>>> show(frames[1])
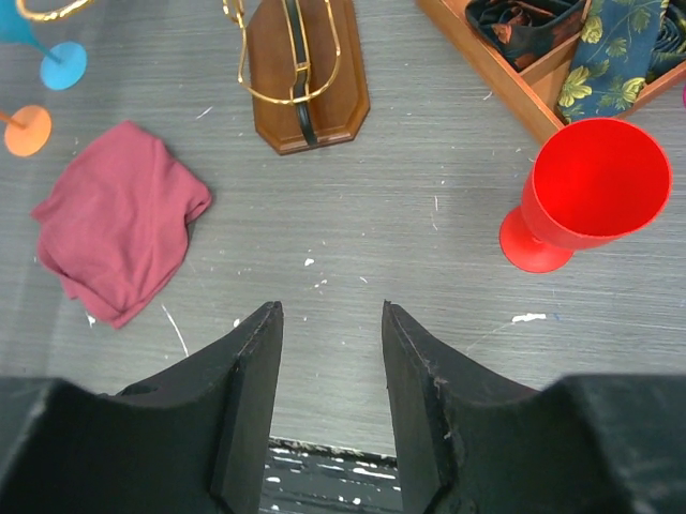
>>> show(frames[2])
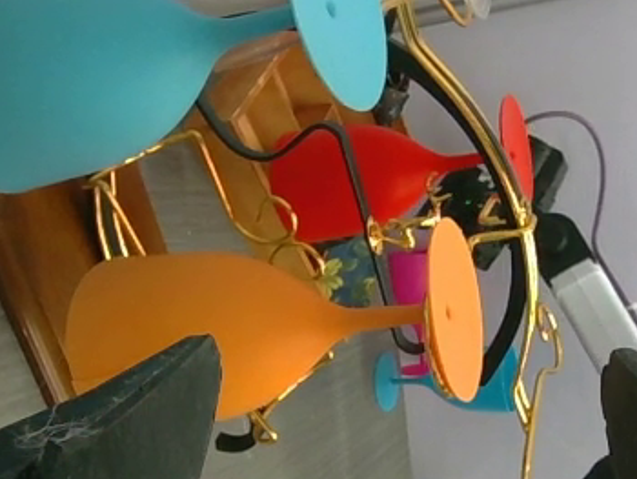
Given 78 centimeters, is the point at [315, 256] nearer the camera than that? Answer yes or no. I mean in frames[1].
Yes.

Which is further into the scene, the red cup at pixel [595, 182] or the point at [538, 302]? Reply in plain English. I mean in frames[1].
My answer is the point at [538, 302].

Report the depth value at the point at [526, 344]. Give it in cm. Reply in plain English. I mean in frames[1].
I'd say 41.4 centimeters.

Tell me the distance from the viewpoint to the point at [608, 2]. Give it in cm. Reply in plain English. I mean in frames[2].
It's 88.2 centimeters away.

